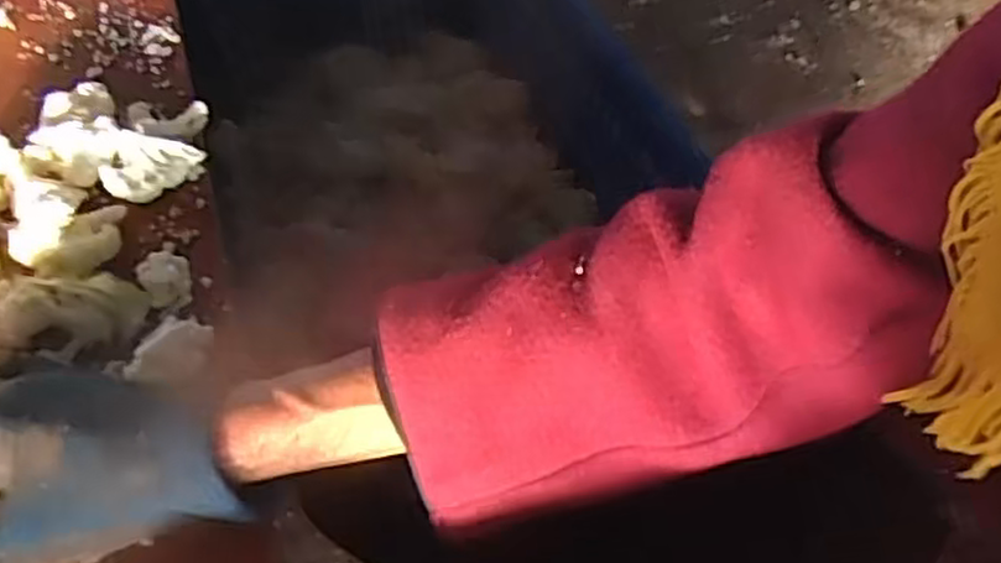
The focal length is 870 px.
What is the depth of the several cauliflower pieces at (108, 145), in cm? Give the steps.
Edge pixels: (27, 137), (204, 171)
True size ~ 10.4 cm
Apparent size = sqrt((204 - 27)**2 + (171 - 137)**2) = 180 px
Depth = focal length * true size / apparent size = 870 * 10.4 / 180 = 50.3 cm
